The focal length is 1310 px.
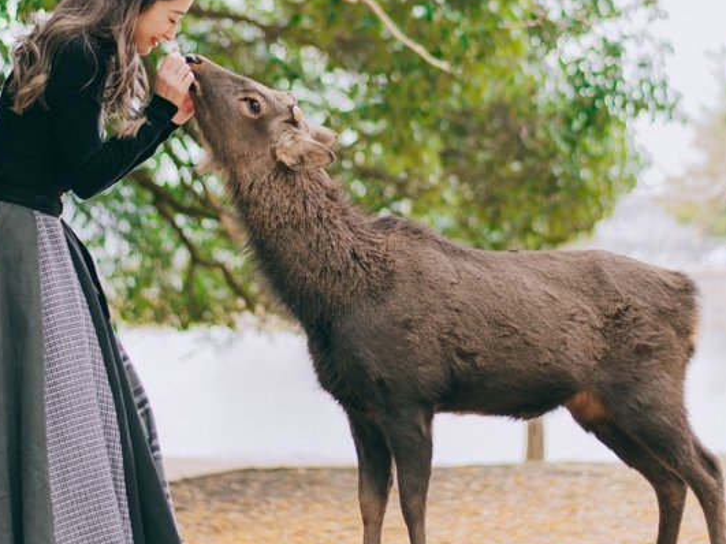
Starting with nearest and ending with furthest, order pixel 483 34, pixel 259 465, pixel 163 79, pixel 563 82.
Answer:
pixel 163 79, pixel 483 34, pixel 563 82, pixel 259 465

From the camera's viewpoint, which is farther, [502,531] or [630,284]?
[502,531]

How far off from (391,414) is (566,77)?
6910mm

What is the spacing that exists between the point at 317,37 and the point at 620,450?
607cm

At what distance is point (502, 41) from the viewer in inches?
389

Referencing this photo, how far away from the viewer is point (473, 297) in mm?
4931

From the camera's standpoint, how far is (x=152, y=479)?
4.45 m

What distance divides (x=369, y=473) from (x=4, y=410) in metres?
1.46

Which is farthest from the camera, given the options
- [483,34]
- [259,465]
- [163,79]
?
[259,465]

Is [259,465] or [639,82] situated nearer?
[639,82]

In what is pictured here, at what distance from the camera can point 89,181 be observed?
432 centimetres

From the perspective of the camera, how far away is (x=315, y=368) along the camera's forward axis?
16.2 feet

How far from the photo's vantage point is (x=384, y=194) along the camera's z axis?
12151 mm

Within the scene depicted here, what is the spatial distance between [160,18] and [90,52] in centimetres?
36

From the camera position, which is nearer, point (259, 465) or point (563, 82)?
point (563, 82)

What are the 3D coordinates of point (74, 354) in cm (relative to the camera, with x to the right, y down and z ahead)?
(-94, 27, 424)

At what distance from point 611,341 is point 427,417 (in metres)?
0.82

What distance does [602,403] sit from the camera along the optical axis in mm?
5134

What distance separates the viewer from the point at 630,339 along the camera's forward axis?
202 inches

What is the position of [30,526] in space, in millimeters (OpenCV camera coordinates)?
(-1045, 802, 4099)

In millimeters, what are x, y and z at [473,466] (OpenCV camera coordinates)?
(1134, 2000, 13632)

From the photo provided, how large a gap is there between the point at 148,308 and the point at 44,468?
801 cm

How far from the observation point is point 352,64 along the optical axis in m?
11.0
